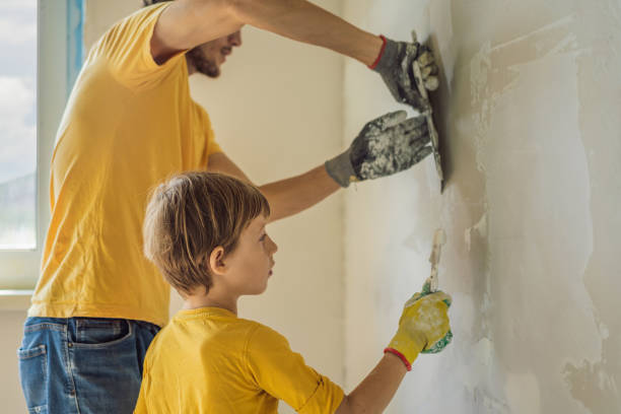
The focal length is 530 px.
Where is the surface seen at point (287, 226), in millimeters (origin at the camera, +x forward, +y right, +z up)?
(2115, -91, -79)

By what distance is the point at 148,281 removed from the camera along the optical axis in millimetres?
1202

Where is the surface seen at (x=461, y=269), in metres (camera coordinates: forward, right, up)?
(1.08, 0.31, -0.13)

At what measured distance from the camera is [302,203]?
151cm

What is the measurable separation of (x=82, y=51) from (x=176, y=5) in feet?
3.97

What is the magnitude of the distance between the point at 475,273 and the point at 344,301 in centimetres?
117

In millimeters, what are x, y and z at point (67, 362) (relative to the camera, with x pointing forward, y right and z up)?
(1087, -496, -318)

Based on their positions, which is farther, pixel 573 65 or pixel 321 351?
pixel 321 351

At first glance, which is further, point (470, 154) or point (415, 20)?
point (415, 20)

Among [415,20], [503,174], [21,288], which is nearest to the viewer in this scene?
[503,174]

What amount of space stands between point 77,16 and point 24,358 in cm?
151

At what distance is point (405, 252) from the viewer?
4.64ft

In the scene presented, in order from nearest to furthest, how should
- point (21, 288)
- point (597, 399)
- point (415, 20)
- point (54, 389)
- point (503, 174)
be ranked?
1. point (597, 399)
2. point (503, 174)
3. point (54, 389)
4. point (415, 20)
5. point (21, 288)

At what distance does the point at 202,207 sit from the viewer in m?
0.93

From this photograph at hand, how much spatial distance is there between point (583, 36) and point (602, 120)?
0.38ft

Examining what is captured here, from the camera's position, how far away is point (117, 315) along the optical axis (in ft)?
3.71

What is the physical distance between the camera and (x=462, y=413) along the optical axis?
1080 millimetres

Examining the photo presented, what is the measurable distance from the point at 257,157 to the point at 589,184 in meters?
1.54

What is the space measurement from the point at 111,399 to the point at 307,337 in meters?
1.11

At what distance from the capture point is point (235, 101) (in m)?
2.10

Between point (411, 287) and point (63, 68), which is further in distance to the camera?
point (63, 68)

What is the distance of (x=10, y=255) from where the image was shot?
212cm

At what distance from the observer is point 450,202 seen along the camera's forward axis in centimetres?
113
